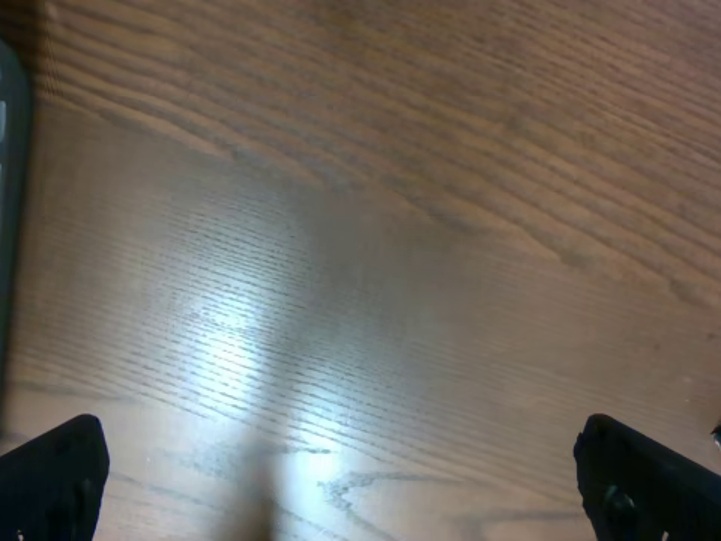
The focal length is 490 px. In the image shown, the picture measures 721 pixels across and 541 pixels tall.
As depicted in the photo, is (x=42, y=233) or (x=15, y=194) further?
(x=42, y=233)

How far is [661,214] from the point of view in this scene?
32.5 cm

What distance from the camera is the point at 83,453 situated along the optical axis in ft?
0.287

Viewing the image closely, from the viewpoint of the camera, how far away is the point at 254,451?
35.6 centimetres

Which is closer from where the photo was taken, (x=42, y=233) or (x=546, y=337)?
(x=42, y=233)

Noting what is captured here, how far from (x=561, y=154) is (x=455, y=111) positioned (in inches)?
2.84

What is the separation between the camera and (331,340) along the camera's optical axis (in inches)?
13.15

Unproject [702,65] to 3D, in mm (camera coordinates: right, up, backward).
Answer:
(204, 123, -299)

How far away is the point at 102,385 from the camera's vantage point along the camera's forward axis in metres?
0.332

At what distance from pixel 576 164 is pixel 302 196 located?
172mm

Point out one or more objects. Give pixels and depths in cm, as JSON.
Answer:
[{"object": "counter", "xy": [377, 301], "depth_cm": 32.8}]

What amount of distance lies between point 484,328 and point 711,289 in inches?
6.22

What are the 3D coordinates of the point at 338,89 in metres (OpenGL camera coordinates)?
(-0.013, 0.107, -0.288)

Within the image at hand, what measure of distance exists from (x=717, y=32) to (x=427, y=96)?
0.174 metres

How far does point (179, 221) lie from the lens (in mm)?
303

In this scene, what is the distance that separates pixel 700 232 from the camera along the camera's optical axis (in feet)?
1.084

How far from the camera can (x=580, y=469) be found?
9.6 centimetres

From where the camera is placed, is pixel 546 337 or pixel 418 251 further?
pixel 546 337
